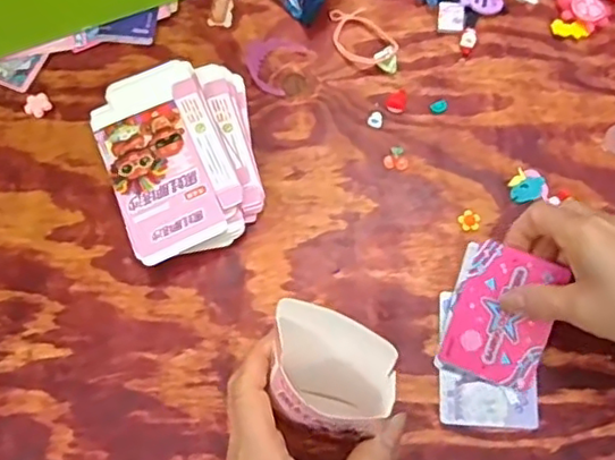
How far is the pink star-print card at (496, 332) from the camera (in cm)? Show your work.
Edges: (524, 250), (480, 380)
True size ≈ 9.2 cm
Apparent size = √((524 − 480)² + (380 − 250)²) = 137 px
Focal length ≈ 680 px
Distance = focal length × true size / apparent size = 680 × 9.2 / 137 = 45.7 cm
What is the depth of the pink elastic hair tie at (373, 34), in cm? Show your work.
Edges: (331, 42), (397, 42)
True size ≈ 5.5 cm
Apparent size = 397 − 331 = 66 px
Distance = focal length × true size / apparent size = 680 × 5.5 / 66 = 56.7 cm
